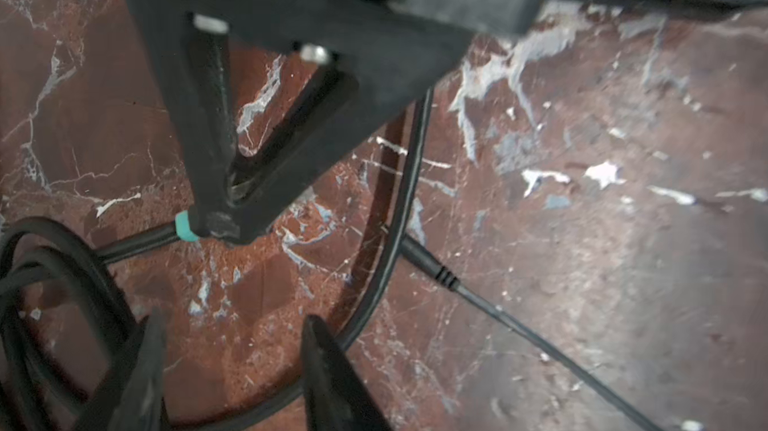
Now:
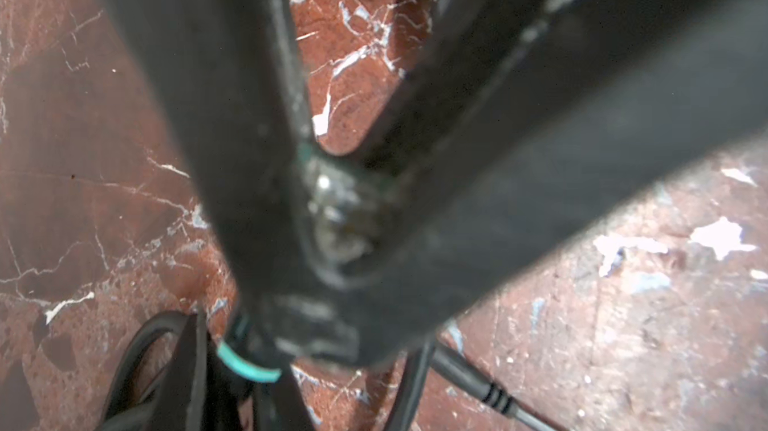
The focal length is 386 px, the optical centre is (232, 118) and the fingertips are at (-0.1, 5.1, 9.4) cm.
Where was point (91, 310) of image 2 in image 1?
[136, 207]
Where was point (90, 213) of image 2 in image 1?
[145, 132]
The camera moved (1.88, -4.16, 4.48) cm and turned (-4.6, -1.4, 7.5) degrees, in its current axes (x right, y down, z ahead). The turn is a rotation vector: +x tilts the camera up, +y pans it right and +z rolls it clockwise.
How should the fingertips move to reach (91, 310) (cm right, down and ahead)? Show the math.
In image 1: (136, 207)
Lens distortion: small
With the camera's turn undone = (136, 207) rotated by (4.6, 1.4, -7.5) degrees = (158, 185)
Disparity in y = 185 − 310 = -125 px
Pixels from centre = 185 − 118 = 67 px
Depth = (focal length × move down − pixels from centre × move ahead) / disparity = (386 × (-4.16) − 67 × 4.48) / (-125) = (-1605.76 − 300.16) / (-125) = -1905.92 / (-125) = 15.2 cm
Right of the camera ≈ -5.6 cm
Down from the camera ≈ 7.2 cm
From the fingertips = (right, down, depth) − fingertips = (-5.6, 7.2, 15.2) − (-0.1, 5.1, 9.4) = (-5.5, 2.1, 5.8) cm
If I closed now, would that point be between the fingertips? no
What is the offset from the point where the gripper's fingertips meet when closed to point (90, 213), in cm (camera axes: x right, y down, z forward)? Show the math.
In image 1: (145, 132)
Lens distortion: small
With the camera's turn undone = (145, 132) rotated by (4.6, 1.4, -7.5) degrees = (155, 112)
Disparity in y = 112 − 213 = -101 px
Pixels from centre = 112 − 118 = -6 px
Depth = (focal length × move down − pixels from centre × move ahead) / disparity = (386 × (-4.16) − (-6) × 4.48) / (-101) = (-1605.76 − (-26.88)) / (-101) = -1578.88 / (-101) = 15.6 cm
Right of the camera ≈ -5.7 cm
Down from the camera ≈ 3.6 cm
From the fingertips = (right, down, depth) − fingertips = (-5.7, 3.6, 15.6) − (-0.1, 5.1, 9.4) = (-5.6, -1.5, 6.2) cm
If I closed now, would that point be between the fingertips? no
